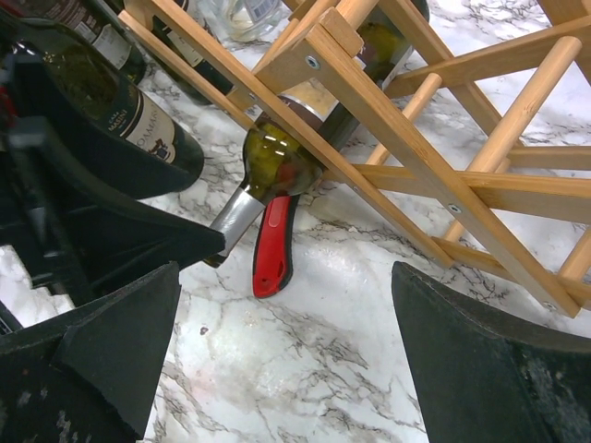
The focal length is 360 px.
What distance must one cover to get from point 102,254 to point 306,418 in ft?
0.790

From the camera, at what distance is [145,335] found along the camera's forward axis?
0.378ft

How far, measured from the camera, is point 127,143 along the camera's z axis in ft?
0.809

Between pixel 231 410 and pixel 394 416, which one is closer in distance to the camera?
pixel 394 416

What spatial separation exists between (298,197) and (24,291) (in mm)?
384

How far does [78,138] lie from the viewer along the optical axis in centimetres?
22.7

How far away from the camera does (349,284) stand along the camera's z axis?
0.350 metres

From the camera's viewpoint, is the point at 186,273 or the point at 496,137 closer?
the point at 496,137

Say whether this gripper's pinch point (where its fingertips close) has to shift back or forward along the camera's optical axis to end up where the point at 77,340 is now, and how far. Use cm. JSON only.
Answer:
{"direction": "back", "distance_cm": 6.9}

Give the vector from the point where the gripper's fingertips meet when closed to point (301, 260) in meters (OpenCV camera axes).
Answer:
(0.009, 0.018, 0.222)

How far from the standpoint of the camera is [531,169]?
12.90 inches

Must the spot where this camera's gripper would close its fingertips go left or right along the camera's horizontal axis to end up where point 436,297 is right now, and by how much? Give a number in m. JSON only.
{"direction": "right", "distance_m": 0.045}

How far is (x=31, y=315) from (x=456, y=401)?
528mm

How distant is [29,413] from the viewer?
0.219ft

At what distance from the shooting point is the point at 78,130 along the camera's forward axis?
0.737 feet

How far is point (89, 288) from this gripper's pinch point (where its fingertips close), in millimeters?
104

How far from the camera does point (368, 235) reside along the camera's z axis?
359 millimetres

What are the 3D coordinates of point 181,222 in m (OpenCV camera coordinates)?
(-0.065, -0.001, 0.201)

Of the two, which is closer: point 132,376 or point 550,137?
point 132,376

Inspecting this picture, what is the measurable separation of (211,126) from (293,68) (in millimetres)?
293

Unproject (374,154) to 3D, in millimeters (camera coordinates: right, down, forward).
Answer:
(59, -54, 282)

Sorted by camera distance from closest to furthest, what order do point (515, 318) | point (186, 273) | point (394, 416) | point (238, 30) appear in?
1. point (515, 318)
2. point (394, 416)
3. point (186, 273)
4. point (238, 30)

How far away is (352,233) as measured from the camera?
1.196ft

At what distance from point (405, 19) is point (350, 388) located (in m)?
0.306

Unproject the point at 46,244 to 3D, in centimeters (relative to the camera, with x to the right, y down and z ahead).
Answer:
(-12.0, 1.0, 17.1)

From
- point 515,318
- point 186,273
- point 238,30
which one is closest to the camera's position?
point 515,318

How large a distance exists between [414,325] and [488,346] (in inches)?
1.89
